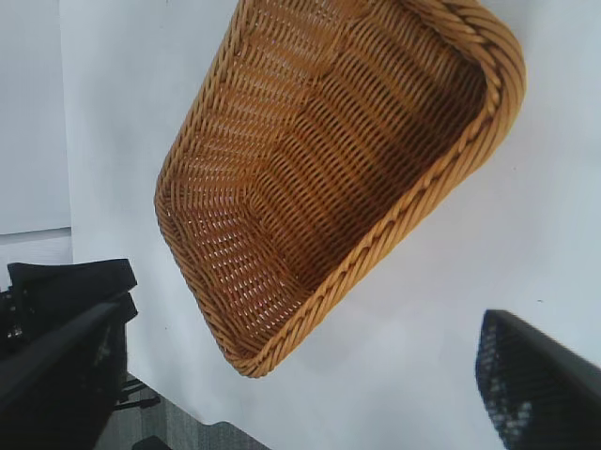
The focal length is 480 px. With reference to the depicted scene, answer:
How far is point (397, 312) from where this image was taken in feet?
1.143

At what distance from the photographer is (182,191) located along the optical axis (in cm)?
39.7

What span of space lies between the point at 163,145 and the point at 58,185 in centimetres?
27.1

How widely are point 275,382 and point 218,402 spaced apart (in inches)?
3.79

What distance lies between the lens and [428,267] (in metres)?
0.330

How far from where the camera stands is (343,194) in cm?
37.0

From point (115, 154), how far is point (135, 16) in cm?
16.7

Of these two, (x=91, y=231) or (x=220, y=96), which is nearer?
(x=220, y=96)

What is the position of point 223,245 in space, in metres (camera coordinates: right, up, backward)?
(-0.068, -0.026, -0.407)

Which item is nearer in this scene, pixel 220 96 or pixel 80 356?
pixel 80 356

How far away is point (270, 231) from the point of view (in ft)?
1.395

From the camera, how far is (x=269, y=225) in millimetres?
426

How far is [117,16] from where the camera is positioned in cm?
58.8

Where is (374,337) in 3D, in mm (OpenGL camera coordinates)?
(53, -93, -364)

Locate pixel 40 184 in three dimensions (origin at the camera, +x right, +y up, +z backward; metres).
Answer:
(-0.377, 0.044, -0.698)

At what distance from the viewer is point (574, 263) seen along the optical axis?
271mm

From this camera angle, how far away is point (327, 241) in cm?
38.3

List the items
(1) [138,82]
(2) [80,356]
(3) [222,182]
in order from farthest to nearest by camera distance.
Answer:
(1) [138,82], (3) [222,182], (2) [80,356]

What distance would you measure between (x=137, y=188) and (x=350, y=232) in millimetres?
322

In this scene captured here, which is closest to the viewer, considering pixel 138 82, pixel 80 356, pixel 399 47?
pixel 80 356

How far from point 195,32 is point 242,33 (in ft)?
0.627

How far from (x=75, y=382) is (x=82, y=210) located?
647 millimetres
